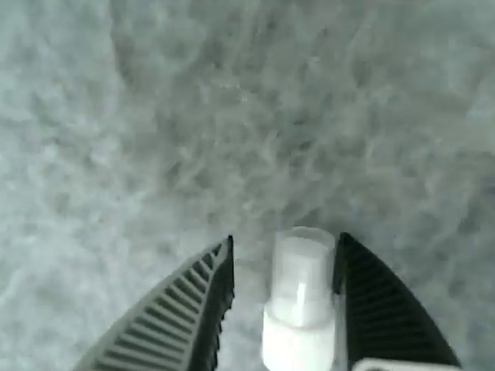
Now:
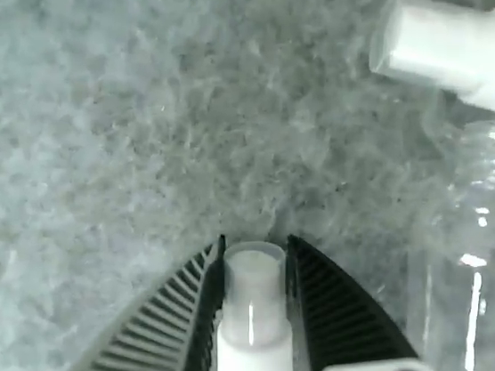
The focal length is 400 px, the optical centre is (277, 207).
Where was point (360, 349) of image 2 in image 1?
on the gripper
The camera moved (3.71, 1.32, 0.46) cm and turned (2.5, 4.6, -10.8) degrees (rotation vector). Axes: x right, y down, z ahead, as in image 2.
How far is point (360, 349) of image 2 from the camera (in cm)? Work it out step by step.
Match in image 1: it moves with the camera, so can't triangulate
Estimated depth: about 8.6 cm
